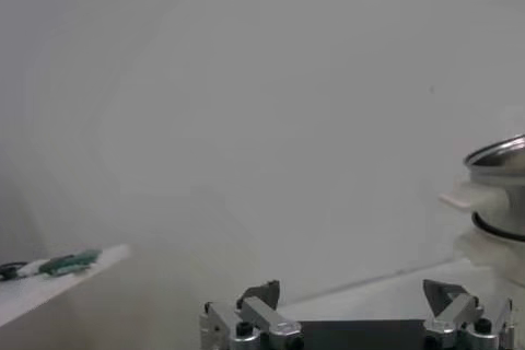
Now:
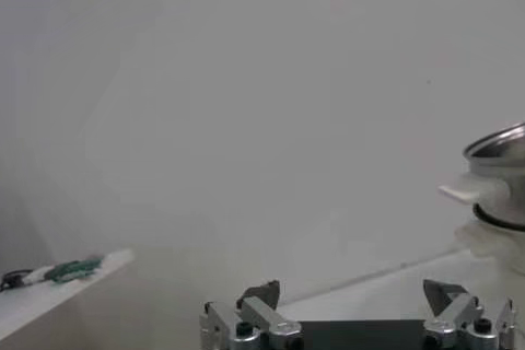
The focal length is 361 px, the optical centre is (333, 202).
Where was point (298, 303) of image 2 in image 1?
[298, 304]
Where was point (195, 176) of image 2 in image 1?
[195, 175]
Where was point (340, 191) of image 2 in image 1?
[340, 196]
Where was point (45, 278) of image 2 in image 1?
[40, 271]
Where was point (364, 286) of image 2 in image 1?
[360, 291]
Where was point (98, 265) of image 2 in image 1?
[94, 260]
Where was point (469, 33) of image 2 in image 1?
[474, 43]
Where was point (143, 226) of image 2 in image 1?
[141, 223]
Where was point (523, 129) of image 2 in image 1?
[524, 140]
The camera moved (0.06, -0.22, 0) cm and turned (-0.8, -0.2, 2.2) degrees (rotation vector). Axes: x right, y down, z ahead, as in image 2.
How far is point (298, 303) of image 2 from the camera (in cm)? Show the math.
Same point in image 1: (298, 304)
Lens distortion: small
Corrected for the turn = (298, 304) rotated by (0.8, 0.2, -2.2) degrees = (303, 300)
Shift in x = 303 - 298 = 5 px, too small to triangulate
Depth by eye ≈ 69.0 cm
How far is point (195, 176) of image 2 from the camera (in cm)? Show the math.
Same point in image 1: (195, 175)
Lens distortion: small
Corrected for the turn = (195, 175) rotated by (0.8, 0.2, -2.2) degrees = (195, 175)
Shift in y = 175 - 176 = -1 px, too small to triangulate
Depth by eye ≈ 66.4 cm
